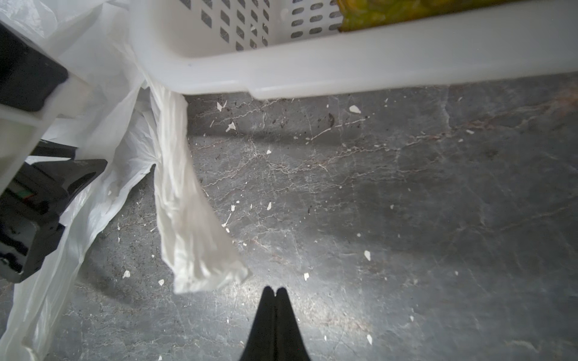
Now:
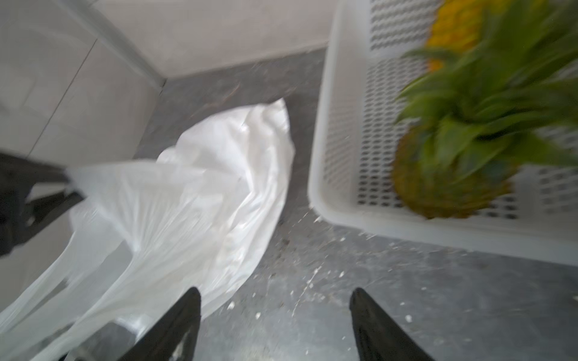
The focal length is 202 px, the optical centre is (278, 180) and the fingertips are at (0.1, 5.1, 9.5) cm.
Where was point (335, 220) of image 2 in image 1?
[188, 82]
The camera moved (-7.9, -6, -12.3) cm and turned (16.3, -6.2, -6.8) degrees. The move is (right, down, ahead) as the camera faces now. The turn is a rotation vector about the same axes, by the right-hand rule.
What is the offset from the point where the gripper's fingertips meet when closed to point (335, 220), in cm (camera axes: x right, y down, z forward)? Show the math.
Same point in image 1: (188, 82)
Lens distortion: small
Corrected for the turn = (188, 82) rotated by (-16.3, 6.2, 6.8) degrees = (227, 141)
Parallax in x = 227 − 335 = -108 px
Pixels from centre = 227 − 278 = -51 px
Depth = (focal length × move right − pixels from centre × move ahead) ÷ parallax = (202 × (-7.9) − (-51) × (-12.3)) ÷ (-108) = (-1595.8 − 627.3) ÷ (-108) = -2223.1 ÷ (-108) = 20.6 cm
Right of the camera ≈ 5.8 cm
Down from the camera ≈ 3.7 cm
Offset = (right, down, depth) − fingertips = (5.8, 3.7, 20.6) − (0.1, 5.1, 9.5) = (5.7, -1.4, 11.1) cm
If I closed now, would that point be between the fingertips? no
